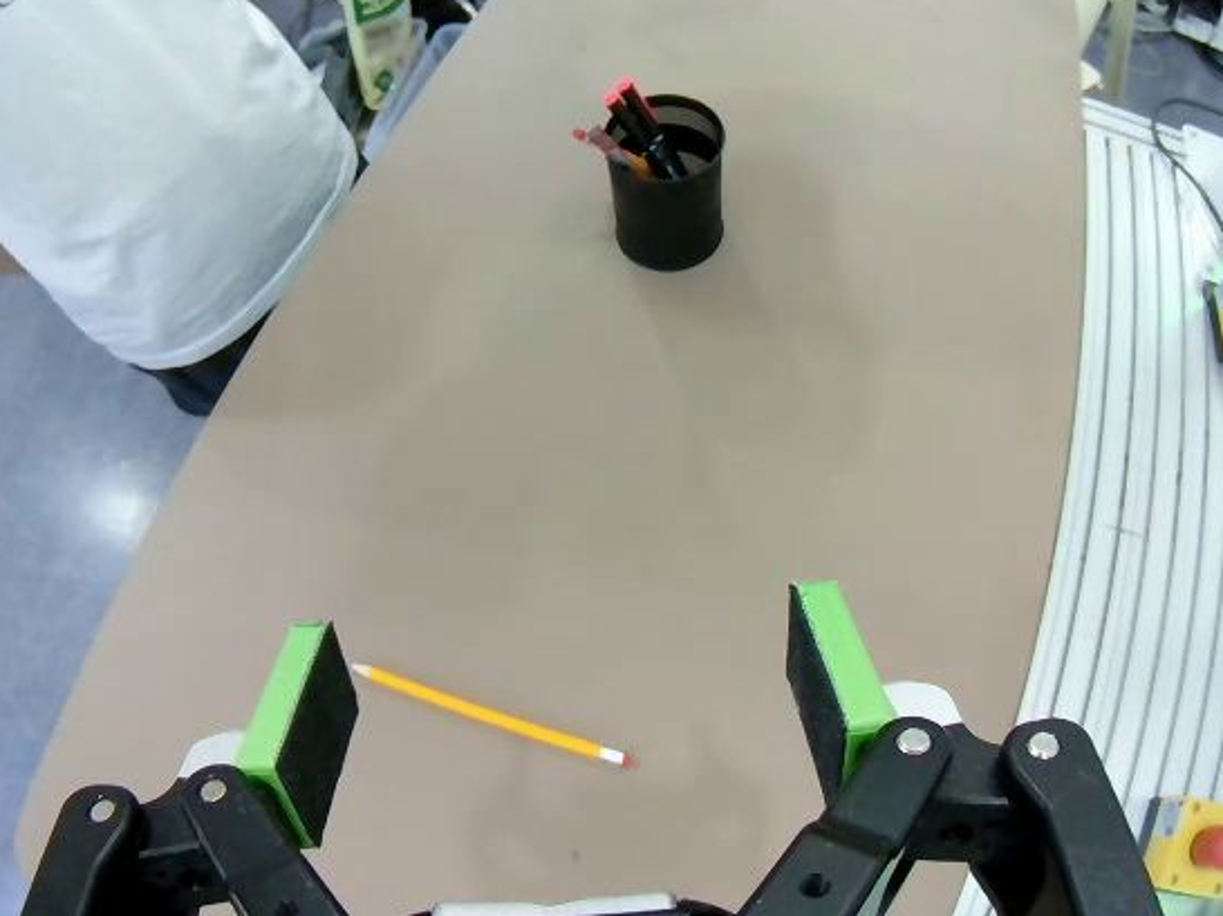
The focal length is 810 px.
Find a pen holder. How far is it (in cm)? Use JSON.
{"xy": [668, 184], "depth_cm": 51.0}
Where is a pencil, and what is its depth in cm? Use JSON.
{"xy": [489, 720], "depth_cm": 46.1}
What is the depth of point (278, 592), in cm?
52.4
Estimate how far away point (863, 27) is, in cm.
68.8
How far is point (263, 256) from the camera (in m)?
0.776
